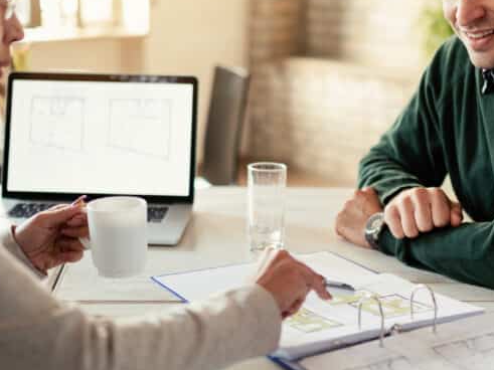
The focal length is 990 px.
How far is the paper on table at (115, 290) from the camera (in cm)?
157.2
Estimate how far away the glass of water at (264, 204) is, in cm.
182.8
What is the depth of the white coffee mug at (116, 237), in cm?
157.2
